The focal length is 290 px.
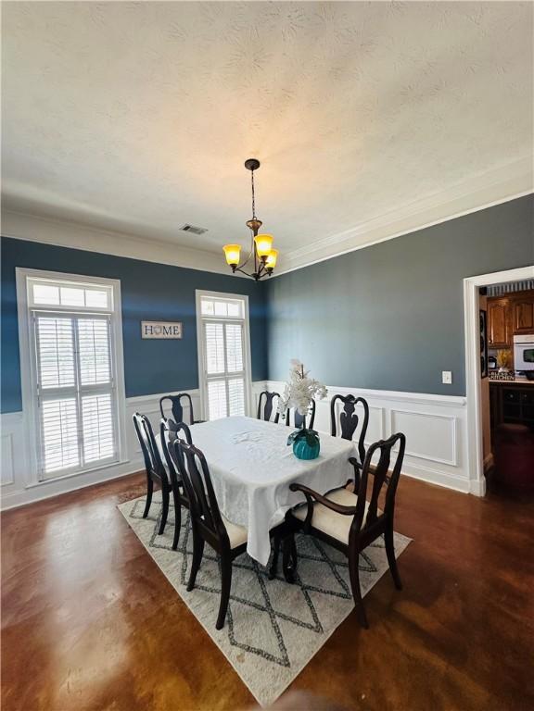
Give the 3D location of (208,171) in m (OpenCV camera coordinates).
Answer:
(-0.50, -1.58, 2.45)

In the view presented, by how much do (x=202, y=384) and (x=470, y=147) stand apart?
3982mm

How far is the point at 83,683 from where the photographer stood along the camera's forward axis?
136 cm

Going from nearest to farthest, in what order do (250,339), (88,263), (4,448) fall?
(4,448)
(88,263)
(250,339)

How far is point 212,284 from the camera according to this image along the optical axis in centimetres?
456

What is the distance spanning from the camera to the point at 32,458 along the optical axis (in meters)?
3.08

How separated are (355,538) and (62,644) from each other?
5.59 ft

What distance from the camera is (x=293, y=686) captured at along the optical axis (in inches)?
51.6

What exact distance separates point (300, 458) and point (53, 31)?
8.80 feet

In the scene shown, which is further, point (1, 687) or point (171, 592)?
point (171, 592)

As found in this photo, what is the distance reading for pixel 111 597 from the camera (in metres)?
1.85

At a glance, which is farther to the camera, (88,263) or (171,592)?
(88,263)

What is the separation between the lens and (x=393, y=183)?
2.76 metres

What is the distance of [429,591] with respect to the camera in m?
1.80

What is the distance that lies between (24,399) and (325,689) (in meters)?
3.47

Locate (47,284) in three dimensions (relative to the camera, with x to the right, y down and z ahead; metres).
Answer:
(-2.48, -0.80, 3.23)

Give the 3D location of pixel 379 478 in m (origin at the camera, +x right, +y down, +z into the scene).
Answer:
(0.64, 0.69, 1.61)

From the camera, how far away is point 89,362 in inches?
136

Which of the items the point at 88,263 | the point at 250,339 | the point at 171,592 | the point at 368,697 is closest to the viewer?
the point at 368,697

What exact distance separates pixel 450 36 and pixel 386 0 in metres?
0.43

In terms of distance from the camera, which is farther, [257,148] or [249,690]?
[257,148]

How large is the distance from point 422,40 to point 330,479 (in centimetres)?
261

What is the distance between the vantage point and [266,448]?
231 cm
